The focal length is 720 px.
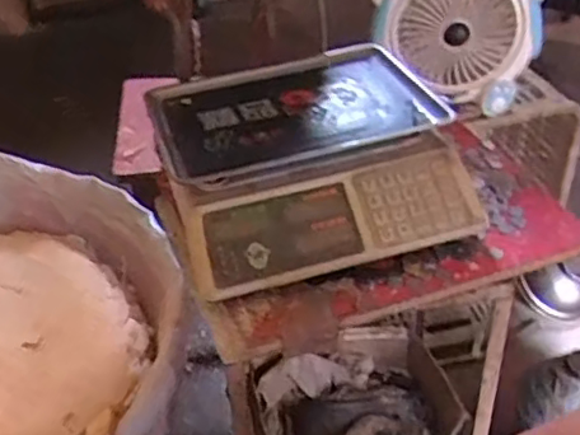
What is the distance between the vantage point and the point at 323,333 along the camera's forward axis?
29.09 inches

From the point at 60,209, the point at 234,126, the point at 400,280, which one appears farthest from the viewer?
the point at 60,209

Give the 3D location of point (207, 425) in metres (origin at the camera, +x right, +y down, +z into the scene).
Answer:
(-0.153, 0.387, 1.345)

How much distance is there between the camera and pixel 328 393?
1.21 m

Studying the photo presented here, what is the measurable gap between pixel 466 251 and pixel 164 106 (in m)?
0.42

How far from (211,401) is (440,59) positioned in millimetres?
756

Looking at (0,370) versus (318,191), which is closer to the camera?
(318,191)

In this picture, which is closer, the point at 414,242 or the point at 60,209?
the point at 414,242

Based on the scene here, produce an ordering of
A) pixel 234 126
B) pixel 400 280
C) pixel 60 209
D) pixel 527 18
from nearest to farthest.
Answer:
1. pixel 400 280
2. pixel 234 126
3. pixel 527 18
4. pixel 60 209

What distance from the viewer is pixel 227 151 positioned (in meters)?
0.83

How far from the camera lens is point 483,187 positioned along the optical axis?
88.7cm

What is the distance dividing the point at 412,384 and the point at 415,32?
0.57m

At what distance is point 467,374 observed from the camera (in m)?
1.40

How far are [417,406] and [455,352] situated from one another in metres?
0.26

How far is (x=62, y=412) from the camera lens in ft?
3.08

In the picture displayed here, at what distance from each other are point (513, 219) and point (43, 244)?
753 millimetres

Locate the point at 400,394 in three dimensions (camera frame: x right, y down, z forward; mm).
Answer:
(179, 288, 1174)

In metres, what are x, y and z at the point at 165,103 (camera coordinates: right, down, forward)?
(-0.160, -0.147, 0.933)

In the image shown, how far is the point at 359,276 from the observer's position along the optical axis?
2.570ft

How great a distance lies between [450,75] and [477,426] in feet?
1.63

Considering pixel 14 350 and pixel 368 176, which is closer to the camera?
pixel 368 176

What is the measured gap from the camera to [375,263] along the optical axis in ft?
2.57

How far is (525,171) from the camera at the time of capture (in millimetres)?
1301
